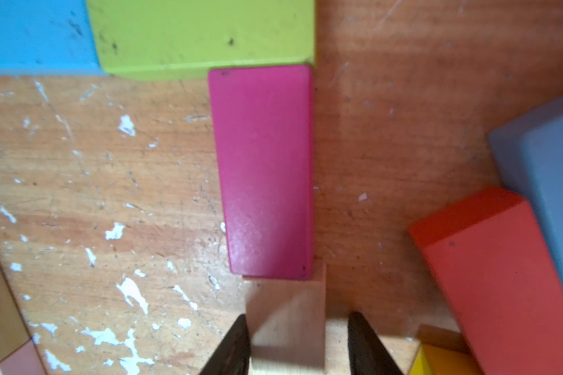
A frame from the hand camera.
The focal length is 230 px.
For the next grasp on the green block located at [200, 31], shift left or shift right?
left
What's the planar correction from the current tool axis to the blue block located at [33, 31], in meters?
left: 0.078 m, up: 0.098 m
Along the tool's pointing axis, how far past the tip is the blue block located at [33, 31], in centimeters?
1.6 cm
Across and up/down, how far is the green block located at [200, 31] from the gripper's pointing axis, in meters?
left: 0.027 m, up: 0.097 m
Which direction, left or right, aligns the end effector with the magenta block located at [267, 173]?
left
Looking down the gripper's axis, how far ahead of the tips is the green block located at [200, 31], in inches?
0.3 in
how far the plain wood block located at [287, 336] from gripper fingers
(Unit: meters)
0.013 m
